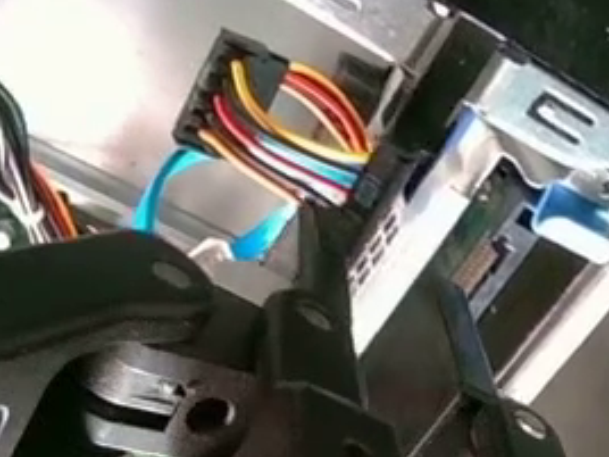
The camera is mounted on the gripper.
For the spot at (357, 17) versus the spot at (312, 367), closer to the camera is the spot at (312, 367).
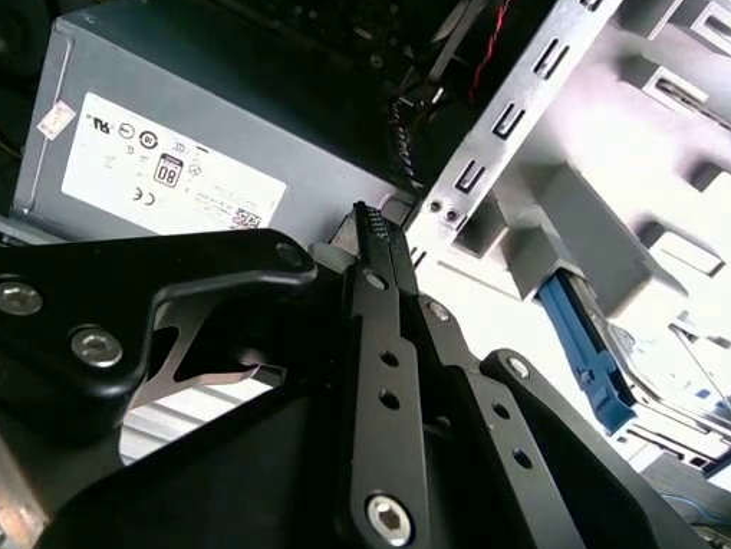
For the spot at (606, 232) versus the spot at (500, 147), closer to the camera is the spot at (500, 147).
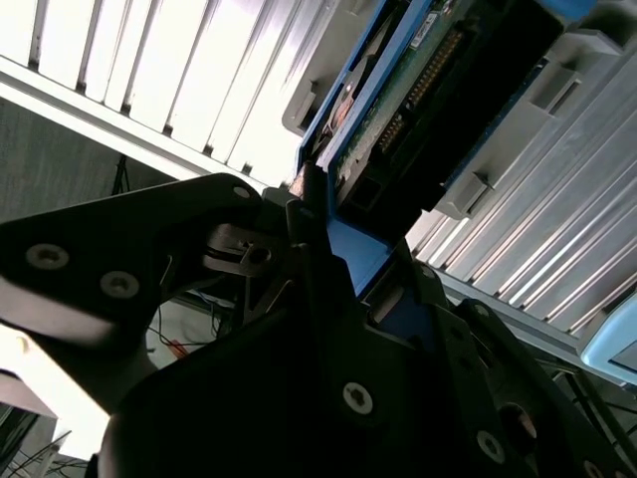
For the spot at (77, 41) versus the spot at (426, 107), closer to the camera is the spot at (426, 107).
